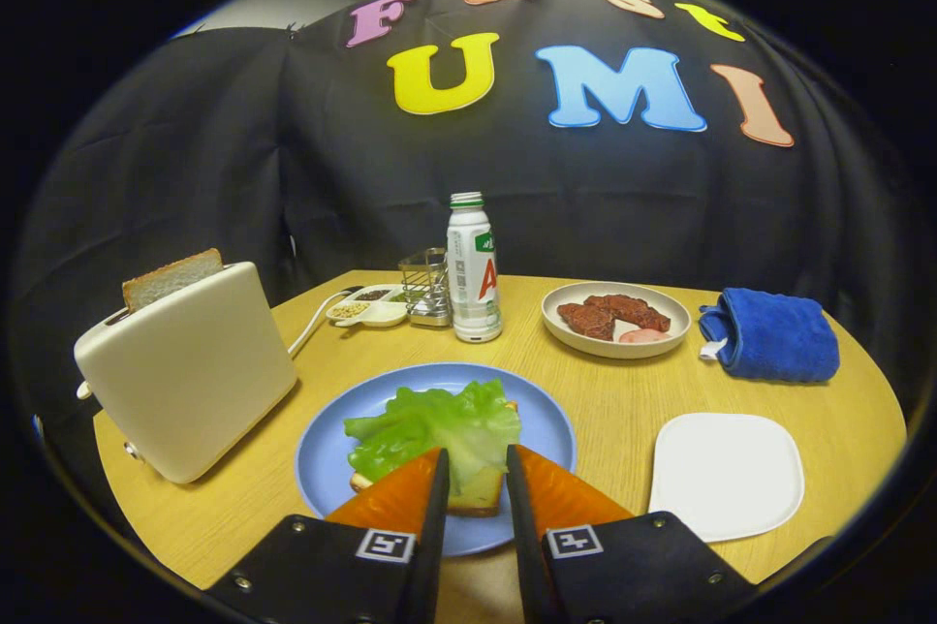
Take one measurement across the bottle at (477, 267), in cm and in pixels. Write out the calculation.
Real size ≈ 5.9 cm
Edges: (447, 270), (495, 266)
Size in pixels = sqrt((495 - 447)^2 + (270 - 266)^2) = 48 px
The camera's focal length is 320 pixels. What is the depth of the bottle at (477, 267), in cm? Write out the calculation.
Depth = focal length * real size / size in pixels = 320 * 5.9 / 48 = 39.3 cm
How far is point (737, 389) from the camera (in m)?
0.245
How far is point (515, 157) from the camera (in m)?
0.622
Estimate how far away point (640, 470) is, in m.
0.190
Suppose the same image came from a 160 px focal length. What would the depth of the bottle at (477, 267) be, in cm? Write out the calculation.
Depth = focal length * real size / size in pixels = 160 * 5.9 / 48 = 19.7 cm
